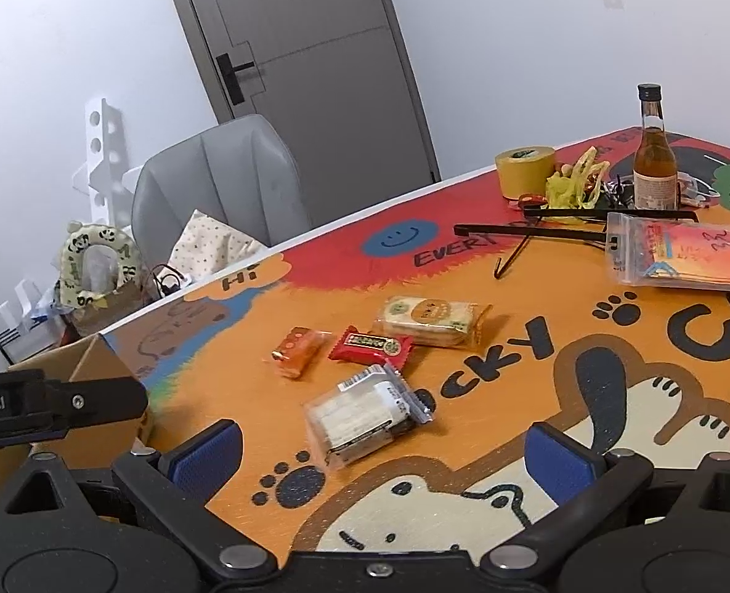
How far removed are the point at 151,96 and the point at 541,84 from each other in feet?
5.116

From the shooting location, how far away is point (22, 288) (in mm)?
1790

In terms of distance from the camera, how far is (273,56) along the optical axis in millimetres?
1776

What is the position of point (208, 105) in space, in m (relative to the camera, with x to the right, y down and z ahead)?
(-0.682, -0.832, 1.800)

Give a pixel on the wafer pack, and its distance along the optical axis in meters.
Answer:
(363, 415), 0.292 meters

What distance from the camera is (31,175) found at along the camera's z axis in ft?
5.467

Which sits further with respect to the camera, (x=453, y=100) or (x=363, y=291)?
(x=453, y=100)

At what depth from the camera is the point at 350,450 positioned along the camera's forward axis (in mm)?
289

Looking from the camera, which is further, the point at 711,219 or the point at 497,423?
the point at 711,219

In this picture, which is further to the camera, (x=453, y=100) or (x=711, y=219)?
(x=453, y=100)

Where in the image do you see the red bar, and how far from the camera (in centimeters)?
[371,345], 36.8 centimeters

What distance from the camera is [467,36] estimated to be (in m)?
1.310

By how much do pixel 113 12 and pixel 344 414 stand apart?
206.6cm

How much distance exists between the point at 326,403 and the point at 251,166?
3.106 ft

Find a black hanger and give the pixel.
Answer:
[552, 229]

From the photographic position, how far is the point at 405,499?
0.259 m

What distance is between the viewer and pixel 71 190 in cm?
176.4

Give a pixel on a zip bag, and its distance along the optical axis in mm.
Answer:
(717, 256), 311 mm

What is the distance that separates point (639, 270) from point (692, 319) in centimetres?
6.3

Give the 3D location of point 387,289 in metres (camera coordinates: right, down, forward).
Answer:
(0.023, -0.008, 0.470)

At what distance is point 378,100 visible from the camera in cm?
197.9
